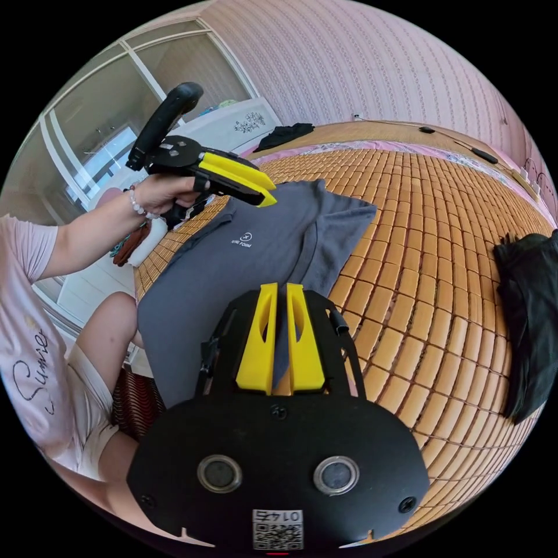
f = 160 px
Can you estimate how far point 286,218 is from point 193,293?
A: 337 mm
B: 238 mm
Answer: B: 238 mm
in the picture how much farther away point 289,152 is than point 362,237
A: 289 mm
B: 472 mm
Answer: B: 472 mm
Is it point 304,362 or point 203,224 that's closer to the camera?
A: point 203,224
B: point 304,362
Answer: B: point 304,362
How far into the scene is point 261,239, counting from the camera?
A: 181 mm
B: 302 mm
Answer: B: 302 mm
